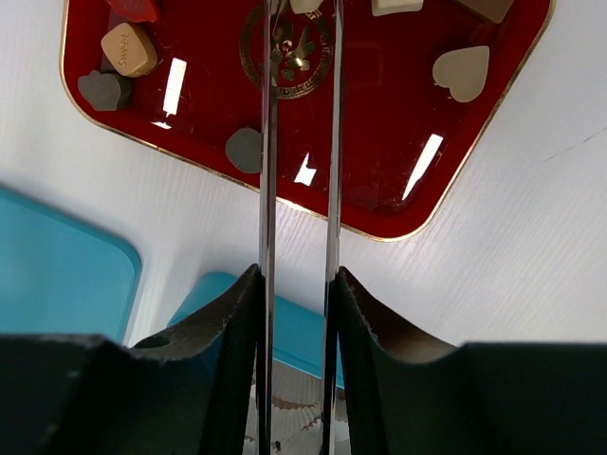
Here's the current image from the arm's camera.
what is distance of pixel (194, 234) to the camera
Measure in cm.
27 centimetres

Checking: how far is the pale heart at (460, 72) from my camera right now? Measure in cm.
20 centimetres

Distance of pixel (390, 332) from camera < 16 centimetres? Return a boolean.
true

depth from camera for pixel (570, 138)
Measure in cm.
22 centimetres

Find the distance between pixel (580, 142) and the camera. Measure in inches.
9 inches

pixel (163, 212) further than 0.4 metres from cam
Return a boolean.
false

